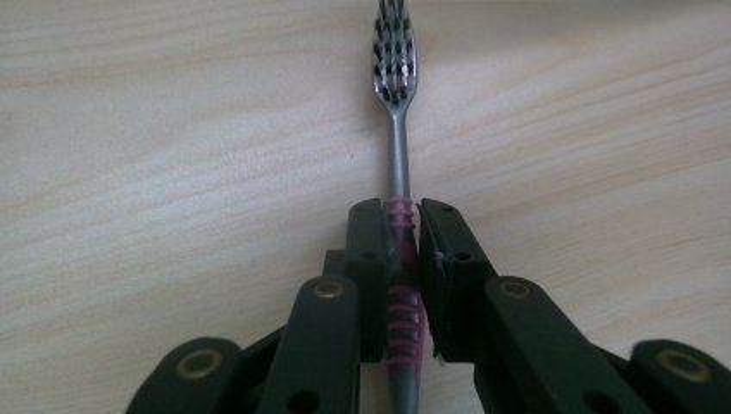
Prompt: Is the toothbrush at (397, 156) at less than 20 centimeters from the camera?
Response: Yep

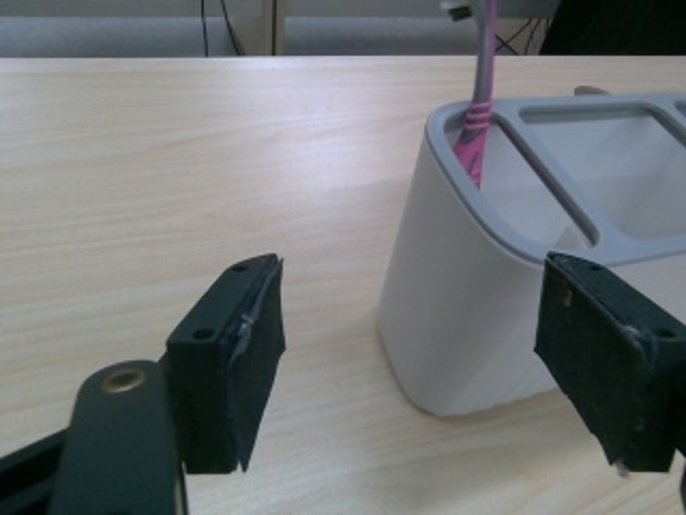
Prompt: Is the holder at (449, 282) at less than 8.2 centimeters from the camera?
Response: Nope

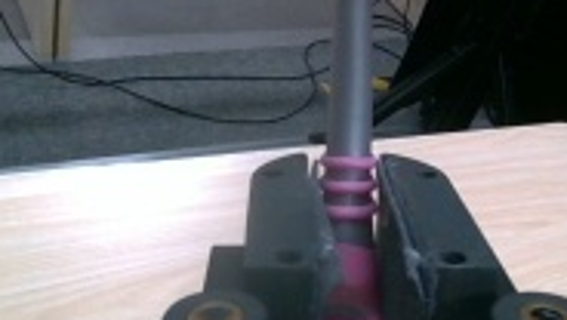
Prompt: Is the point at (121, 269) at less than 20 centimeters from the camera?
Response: Nope

